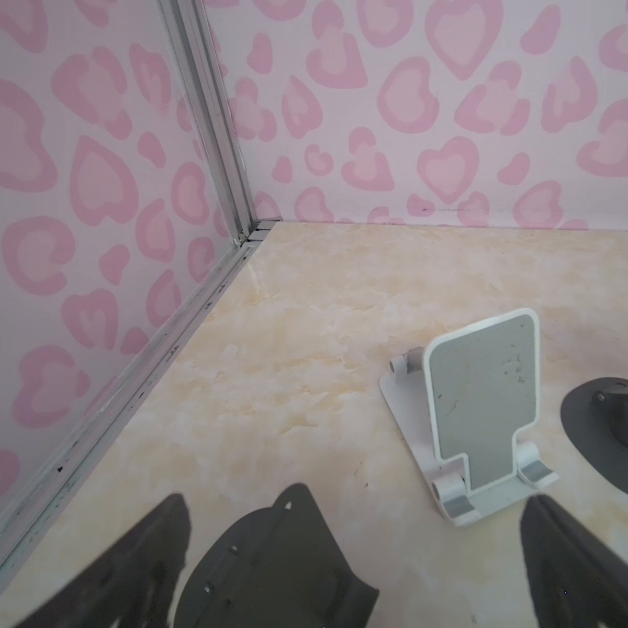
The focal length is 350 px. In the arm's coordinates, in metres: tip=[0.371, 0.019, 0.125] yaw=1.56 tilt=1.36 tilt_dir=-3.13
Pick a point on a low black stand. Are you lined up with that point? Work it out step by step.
Low black stand: at (268, 559)
Spot straight below the gripper: (367, 620)
Gap right in the image ≈ -0.031 m
Gap up in the image ≈ 0.003 m
Image right, in the arm's axes = (cos(yaw), sin(yaw)) = (cos(1.56), sin(1.56)) = (0.011, 1.000)
Image up, in the arm's axes = (-sin(yaw), cos(yaw)) = (-1.000, 0.011)
Move = gap right × image right + gap up × image up = -0.031 × (0.011, 1.000) + 0.003 × (-1.000, 0.011) = (-0.003, -0.031) m
New position = tip + move = (0.371, 0.019) + (-0.003, -0.031) = (0.368, -0.012) m
Distance to move = √((-0.003)² + (-0.031)²) = 0.031 m
Lined up (within 0.02 m)? 0.031 ≥ 0.02, so no
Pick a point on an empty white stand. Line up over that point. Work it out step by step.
Empty white stand: at (483, 407)
Spot straight below the gripper: (367, 620)
Gap right in the image ≈ 0.064 m
Gap up in the image ≈ 0.070 m
Image right, in the arm's axes = (cos(yaw), sin(yaw)) = (cos(1.56), sin(1.56)) = (0.011, 1.000)
Image up, in the arm's axes = (-sin(yaw), cos(yaw)) = (-1.000, 0.011)
Move = gap right × image right + gap up × image up = 0.064 × (0.011, 1.000) + 0.070 × (-1.000, 0.011) = (-0.069, 0.065) m
New position = tip + move = (0.371, 0.019) + (-0.069, 0.065) = (0.302, 0.084) m
Distance to move = √((-0.069)² + 0.065²) = 0.095 m
Lined up already (within 0.02 m)? 0.095 ≥ 0.02, so no
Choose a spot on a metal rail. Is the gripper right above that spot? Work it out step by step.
Metal rail: at (127, 391)
Spot straight below the gripper: (367, 620)
Gap right in the image ≈ -0.215 m
Gap up in the image ≈ 0.169 m
Image right, in the arm's axes = (cos(yaw), sin(yaw)) = (cos(1.56), sin(1.56)) = (0.011, 1.000)
Image up, in the arm's axes = (-sin(yaw), cos(yaw)) = (-1.000, 0.011)
Move = gap right × image right + gap up × image up = -0.215 × (0.011, 1.000) + 0.169 × (-1.000, 0.011) = (-0.171, -0.213) m
New position = tip + move = (0.371, 0.019) + (-0.171, -0.213) = (0.200, -0.194) m
Distance to move = √((-0.171)² + (-0.213)²) = 0.273 m
Lined up (within 0.02 m)? 0.273 ≥ 0.02, so no
